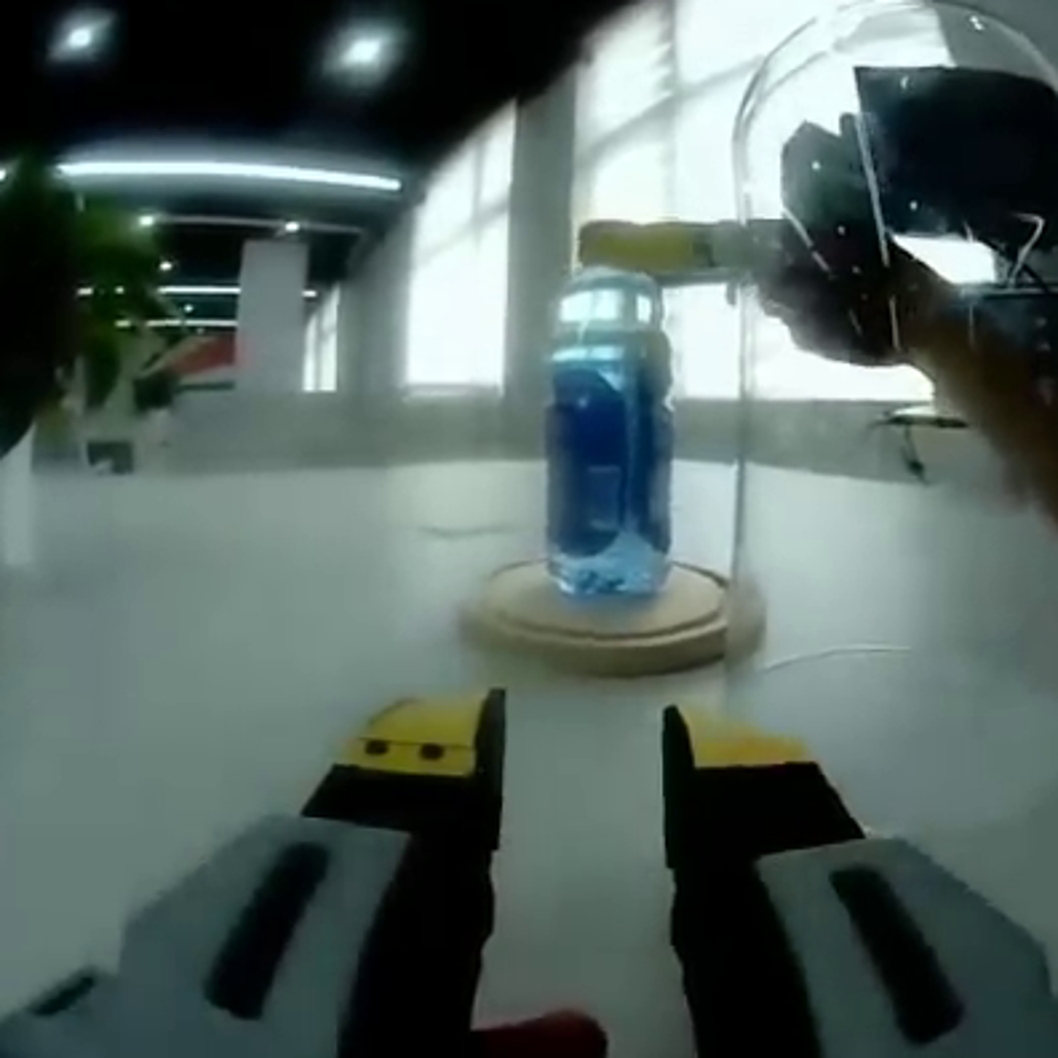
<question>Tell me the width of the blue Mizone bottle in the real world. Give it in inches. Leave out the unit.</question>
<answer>2.7</answer>
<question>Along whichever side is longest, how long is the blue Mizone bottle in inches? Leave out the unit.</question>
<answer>7.0</answer>
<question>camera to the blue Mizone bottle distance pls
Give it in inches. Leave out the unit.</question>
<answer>11.5</answer>
